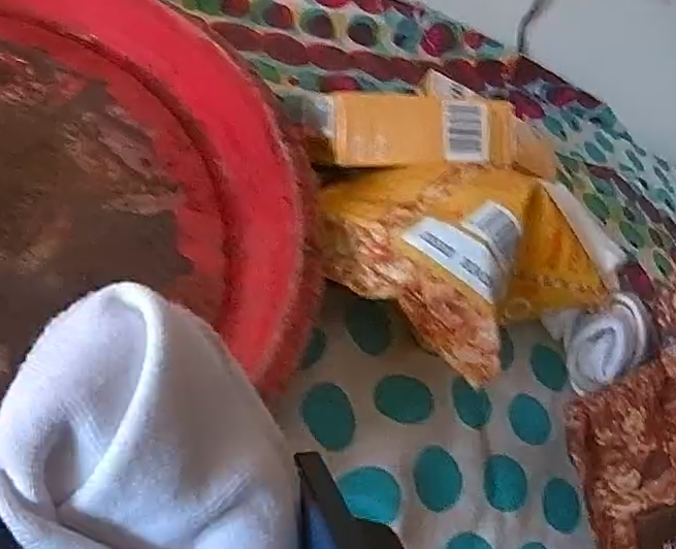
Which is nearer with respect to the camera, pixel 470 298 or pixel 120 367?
pixel 120 367

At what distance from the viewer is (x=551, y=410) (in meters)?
0.273

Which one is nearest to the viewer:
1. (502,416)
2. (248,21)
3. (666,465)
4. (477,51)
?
(666,465)

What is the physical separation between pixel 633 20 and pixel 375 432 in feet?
1.317

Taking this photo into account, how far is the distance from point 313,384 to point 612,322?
13.7 cm

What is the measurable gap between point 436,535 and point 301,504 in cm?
12.8

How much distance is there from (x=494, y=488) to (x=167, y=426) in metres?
0.183

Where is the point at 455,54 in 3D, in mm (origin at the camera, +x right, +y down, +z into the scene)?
(92, -155, 436)

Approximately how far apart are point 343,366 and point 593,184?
28.7 centimetres

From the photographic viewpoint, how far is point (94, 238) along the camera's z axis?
0.219 meters

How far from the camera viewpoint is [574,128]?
0.472 meters

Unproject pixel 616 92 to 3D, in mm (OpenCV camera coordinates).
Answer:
(247, -150, 490)

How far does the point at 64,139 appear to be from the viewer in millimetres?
242

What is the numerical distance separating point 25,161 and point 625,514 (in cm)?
27.1

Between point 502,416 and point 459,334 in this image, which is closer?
point 459,334

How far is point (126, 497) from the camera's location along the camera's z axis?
80 mm

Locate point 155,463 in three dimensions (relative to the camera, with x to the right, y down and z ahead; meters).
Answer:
(-0.024, 0.026, 0.081)

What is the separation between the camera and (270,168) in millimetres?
242

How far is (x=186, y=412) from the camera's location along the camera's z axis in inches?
3.38

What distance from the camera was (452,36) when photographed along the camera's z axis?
1.404 feet

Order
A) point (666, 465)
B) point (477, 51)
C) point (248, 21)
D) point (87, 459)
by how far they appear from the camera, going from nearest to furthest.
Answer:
1. point (87, 459)
2. point (666, 465)
3. point (248, 21)
4. point (477, 51)

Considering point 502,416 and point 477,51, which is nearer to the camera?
point 502,416

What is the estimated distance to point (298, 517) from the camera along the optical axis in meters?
0.098
